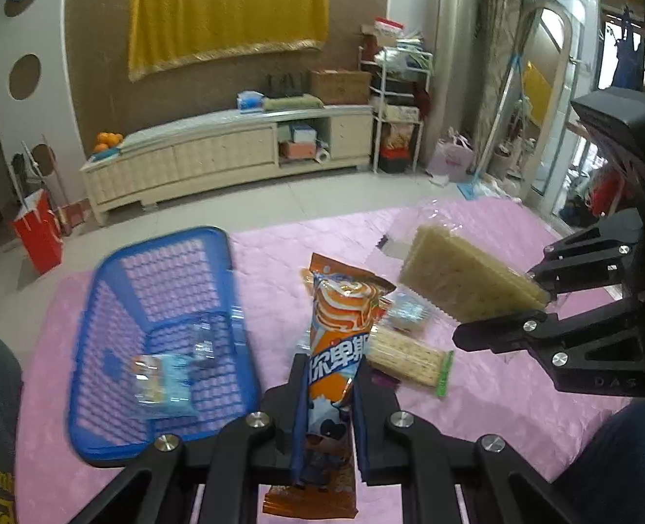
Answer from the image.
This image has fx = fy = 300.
What's the camera depth reading for the orange snack pack near (336, 347)?
a. 0.15 meters
b. 0.05 meters
c. 0.08 meters
d. 0.11 meters
-> d
Tell me how far into the scene the surface at (469, 56) sits, measured from the camera.
a. 0.65 meters
b. 1.28 meters
-> b
Quick one: depth of the surface at (231, 68)?
a. 2.28 meters
b. 1.34 meters
-> b
